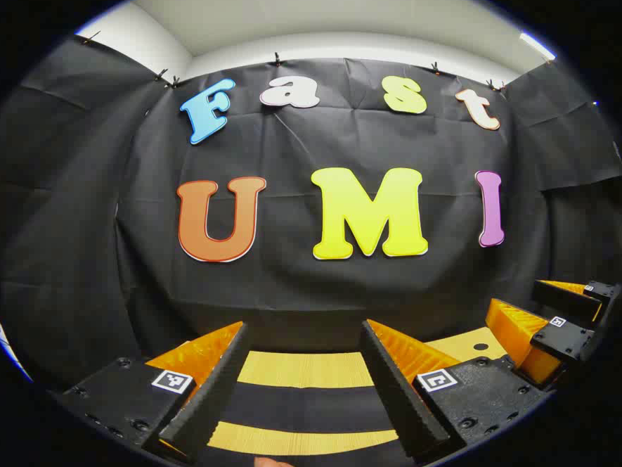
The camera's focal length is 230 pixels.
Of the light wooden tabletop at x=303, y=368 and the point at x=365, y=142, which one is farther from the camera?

The point at x=365, y=142 lies farther out.

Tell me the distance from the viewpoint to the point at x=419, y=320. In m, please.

Around 0.572 metres.

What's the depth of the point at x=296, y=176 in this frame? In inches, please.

Close to 24.3 inches.

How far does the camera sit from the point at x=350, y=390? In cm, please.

It's roughly 39.3 centimetres from the lens.

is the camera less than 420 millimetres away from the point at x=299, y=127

no

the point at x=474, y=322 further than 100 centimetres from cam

no

